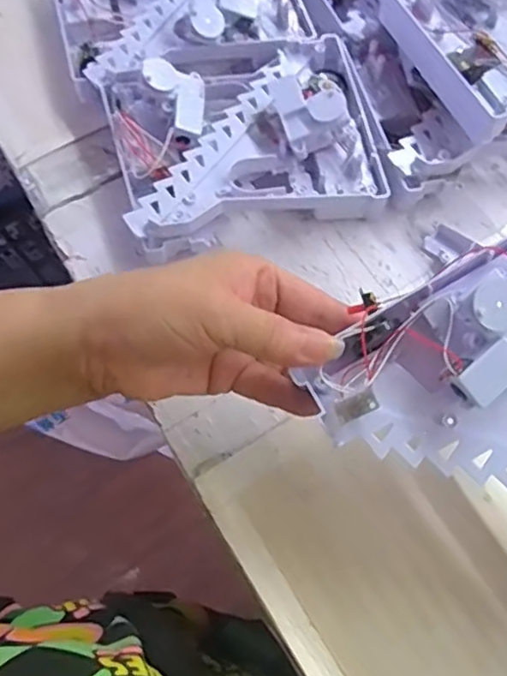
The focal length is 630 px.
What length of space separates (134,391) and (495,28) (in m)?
0.331

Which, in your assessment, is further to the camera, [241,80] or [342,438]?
[241,80]

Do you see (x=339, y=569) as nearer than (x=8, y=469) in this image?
Yes

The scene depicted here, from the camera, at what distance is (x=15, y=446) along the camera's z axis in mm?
1146

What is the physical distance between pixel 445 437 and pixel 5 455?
3.352 feet

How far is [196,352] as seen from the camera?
271 millimetres

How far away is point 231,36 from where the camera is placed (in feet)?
1.453

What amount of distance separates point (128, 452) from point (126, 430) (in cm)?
3.7

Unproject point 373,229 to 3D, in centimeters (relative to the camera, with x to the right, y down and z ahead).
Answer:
(8.1, -7.2, 40.9)

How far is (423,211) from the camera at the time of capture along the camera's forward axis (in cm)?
41.1

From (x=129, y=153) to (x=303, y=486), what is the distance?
241mm

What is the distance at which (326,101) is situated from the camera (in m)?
0.389

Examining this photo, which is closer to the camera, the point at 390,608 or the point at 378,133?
the point at 390,608

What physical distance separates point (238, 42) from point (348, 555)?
13.71 inches

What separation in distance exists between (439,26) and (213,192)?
18.0 centimetres

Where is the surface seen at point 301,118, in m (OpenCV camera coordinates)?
(0.031, -0.137, 0.394)

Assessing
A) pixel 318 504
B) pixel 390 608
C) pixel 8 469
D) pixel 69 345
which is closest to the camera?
pixel 69 345

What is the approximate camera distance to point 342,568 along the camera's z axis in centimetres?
32.1

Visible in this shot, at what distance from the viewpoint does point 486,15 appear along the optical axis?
40.6 cm

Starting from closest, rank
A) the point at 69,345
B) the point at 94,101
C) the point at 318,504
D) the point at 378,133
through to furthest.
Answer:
the point at 69,345 → the point at 318,504 → the point at 378,133 → the point at 94,101

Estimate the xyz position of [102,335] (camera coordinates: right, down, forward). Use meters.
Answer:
(-0.061, -0.001, 0.270)

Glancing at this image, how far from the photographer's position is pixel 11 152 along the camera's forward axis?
466 millimetres

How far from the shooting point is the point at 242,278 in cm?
28.8
